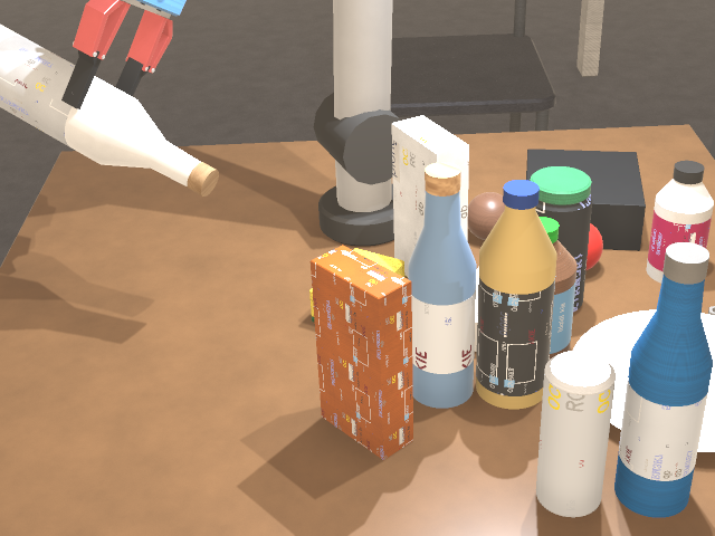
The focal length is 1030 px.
If I'm looking through this camera, how far away is the ball at (485, 213), in millimeters?
Answer:
1176 millimeters
If I'm looking through this camera, how far away is the bottle at (679, 214), in millimeters?
Answer:
1070 millimeters
If I'm looking through this camera, how far away is the spot at (485, 314), in millimeters?
Answer:
914 millimeters
If I'm looking through this camera, how far away is the spot at (45, 88), in millimeters?
Answer:
1025 millimeters
If I'm looking through this camera, how far away is the spot at (607, 213), in millimeters?
Answer:
1160 millimeters
If I'm looking through this camera, how far away is the spot at (544, 426), in millimeters?
Answer:
802 millimeters
